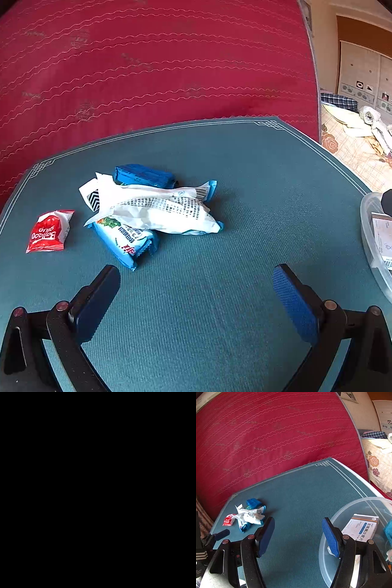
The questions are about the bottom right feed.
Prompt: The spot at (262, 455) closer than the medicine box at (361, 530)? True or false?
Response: false

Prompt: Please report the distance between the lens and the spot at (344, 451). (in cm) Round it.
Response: 59

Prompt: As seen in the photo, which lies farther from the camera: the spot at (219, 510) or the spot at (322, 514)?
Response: spot at (219, 510)

